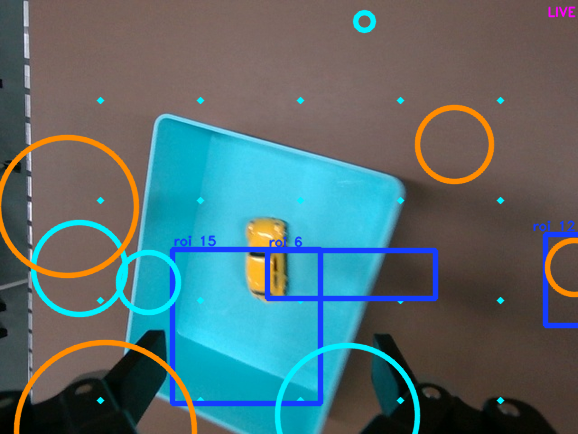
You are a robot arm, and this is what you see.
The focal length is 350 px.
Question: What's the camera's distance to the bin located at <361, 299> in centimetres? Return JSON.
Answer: {"result_cm": 32.8}

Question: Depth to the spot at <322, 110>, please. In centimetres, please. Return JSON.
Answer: {"result_cm": 39.4}

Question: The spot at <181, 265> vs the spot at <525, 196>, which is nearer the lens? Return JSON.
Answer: {"result": "spot at <525, 196>"}

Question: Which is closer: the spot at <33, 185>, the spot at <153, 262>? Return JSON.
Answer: {"result": "spot at <153, 262>"}

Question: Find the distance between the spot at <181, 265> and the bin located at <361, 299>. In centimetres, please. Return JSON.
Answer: {"result_cm": 25.7}

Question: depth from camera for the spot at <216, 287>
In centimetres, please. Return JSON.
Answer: {"result_cm": 48.2}

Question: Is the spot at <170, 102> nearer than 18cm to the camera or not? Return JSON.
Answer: {"result": false}

